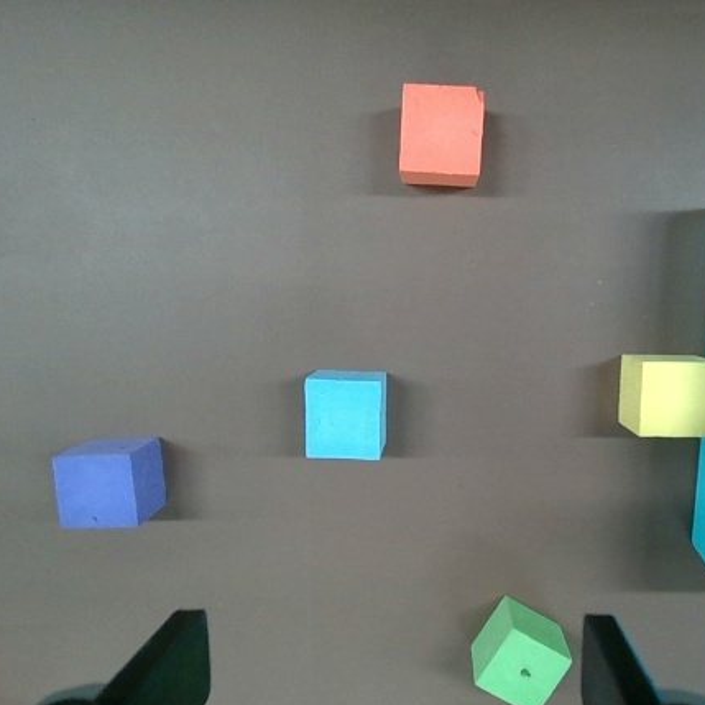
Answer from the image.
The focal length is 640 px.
Q: If the arm picks up objects in order from the left of the image to the right, which does it grab first, the resting blue block at 107,480 or the green cube at 521,653?
A) the resting blue block
B) the green cube
A: A
Q: To slide the resting blue block at 107,480 away from the green cube at 521,653, which way do I push it, left or right, from the camera's view?
A) right
B) left
A: B
Q: Treating the picture as a map oriented with south at the top, which is further south: the resting blue block at 107,480 or the green cube at 521,653?
A) the resting blue block
B) the green cube
A: A
